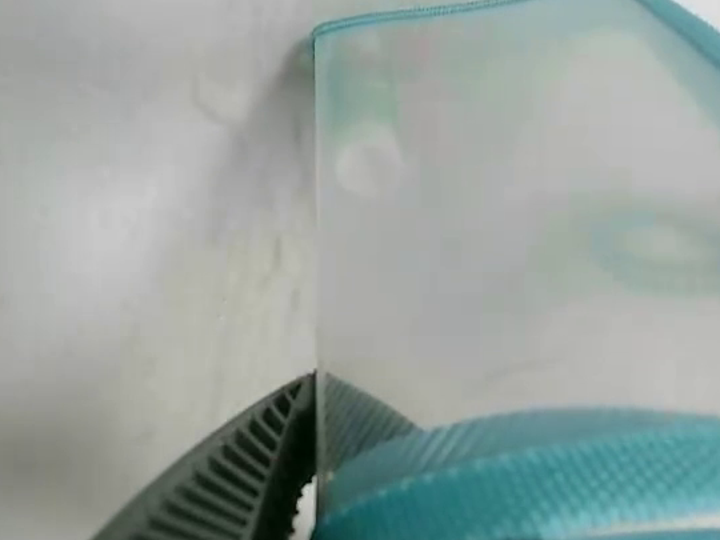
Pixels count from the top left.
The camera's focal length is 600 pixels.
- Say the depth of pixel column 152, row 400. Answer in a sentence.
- Pixel column 152, row 400 sits 264mm from the camera.
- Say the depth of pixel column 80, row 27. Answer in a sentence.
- Pixel column 80, row 27 sits 234mm from the camera.
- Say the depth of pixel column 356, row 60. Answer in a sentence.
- Pixel column 356, row 60 sits 212mm from the camera.
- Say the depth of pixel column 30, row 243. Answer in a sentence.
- Pixel column 30, row 243 sits 251mm from the camera.
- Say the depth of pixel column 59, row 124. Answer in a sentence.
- Pixel column 59, row 124 sits 241mm from the camera.
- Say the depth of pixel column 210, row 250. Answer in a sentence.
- Pixel column 210, row 250 sits 251mm from the camera.
